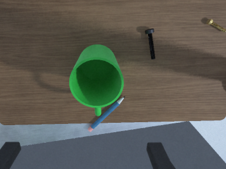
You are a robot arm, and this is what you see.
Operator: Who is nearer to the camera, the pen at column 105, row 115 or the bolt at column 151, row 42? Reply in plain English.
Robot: The bolt, it seems.
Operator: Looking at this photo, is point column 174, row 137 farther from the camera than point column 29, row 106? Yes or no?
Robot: yes
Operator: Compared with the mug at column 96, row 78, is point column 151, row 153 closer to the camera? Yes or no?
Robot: yes
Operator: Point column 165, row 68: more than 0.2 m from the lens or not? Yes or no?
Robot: yes
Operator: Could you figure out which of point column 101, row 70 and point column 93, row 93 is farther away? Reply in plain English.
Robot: The farther one is point column 101, row 70.
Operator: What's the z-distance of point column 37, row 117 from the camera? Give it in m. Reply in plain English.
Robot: Looks like 0.345 m.
